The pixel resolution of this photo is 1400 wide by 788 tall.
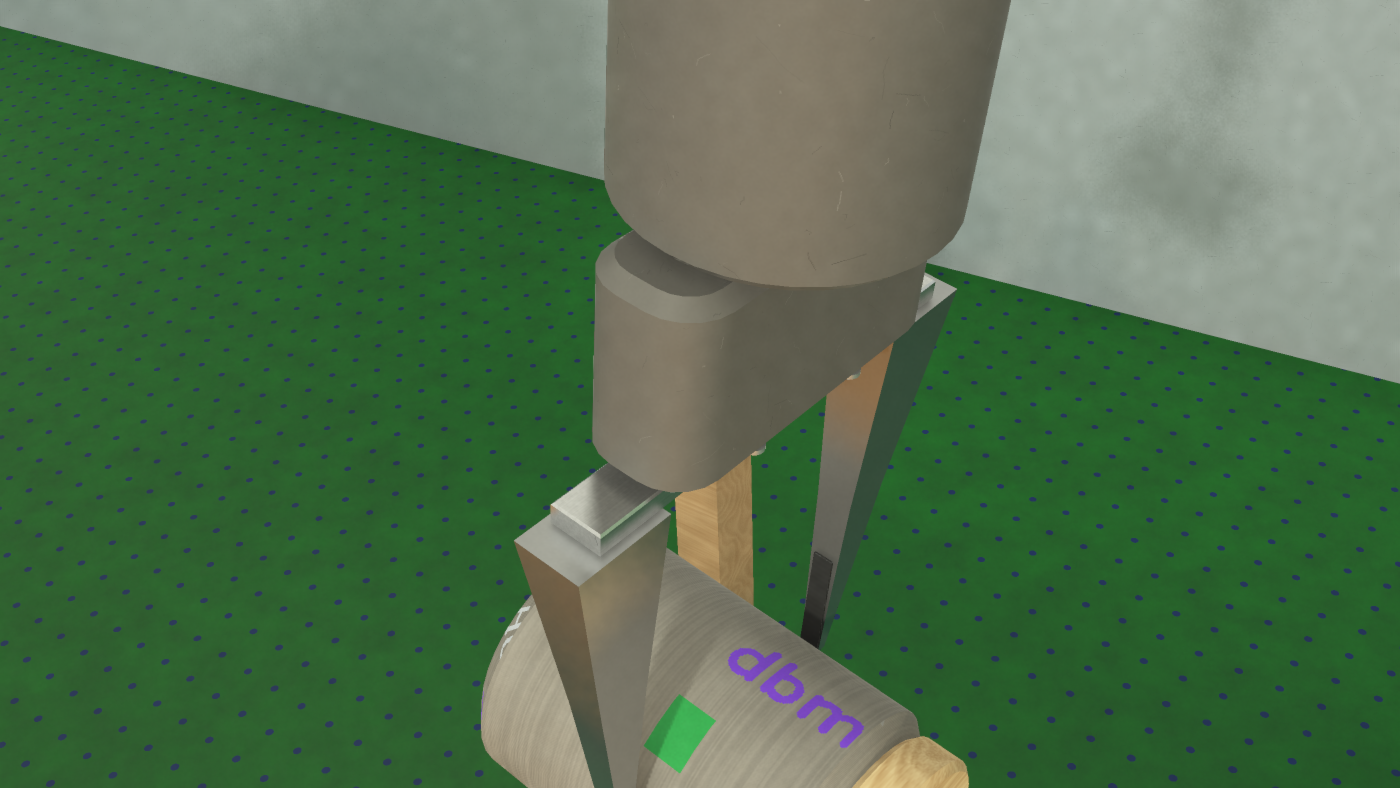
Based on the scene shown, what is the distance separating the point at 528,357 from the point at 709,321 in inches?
84.72

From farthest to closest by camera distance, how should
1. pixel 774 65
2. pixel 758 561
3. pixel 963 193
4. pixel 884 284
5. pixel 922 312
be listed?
pixel 758 561 → pixel 922 312 → pixel 884 284 → pixel 963 193 → pixel 774 65

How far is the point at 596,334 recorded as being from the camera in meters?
0.286

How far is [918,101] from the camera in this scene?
248mm

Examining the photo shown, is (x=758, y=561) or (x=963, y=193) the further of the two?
(x=758, y=561)

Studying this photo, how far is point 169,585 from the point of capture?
6.563 feet

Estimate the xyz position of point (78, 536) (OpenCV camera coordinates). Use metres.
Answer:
(-0.860, 0.197, 2.087)

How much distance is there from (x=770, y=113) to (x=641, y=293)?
0.043 meters

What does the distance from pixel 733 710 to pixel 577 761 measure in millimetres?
45

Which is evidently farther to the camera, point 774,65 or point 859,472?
point 859,472

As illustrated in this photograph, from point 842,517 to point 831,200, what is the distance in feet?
0.510

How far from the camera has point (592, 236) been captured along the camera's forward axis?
2.705 metres

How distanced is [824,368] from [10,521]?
206.9cm

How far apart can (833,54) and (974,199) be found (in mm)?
2296

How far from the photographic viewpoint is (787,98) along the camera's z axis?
243 millimetres

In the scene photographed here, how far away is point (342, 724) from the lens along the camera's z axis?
179.4 cm

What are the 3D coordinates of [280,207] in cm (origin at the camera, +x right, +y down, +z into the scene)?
(-78.8, -35.0, 283.2)

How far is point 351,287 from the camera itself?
2592mm

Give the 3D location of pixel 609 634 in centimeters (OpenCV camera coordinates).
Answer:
(-1.9, 5.0, 31.2)

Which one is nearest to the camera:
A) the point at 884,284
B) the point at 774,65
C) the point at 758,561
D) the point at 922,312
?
the point at 774,65

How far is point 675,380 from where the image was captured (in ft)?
0.909

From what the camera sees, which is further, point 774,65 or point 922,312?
point 922,312

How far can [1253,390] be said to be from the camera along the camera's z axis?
2267 millimetres
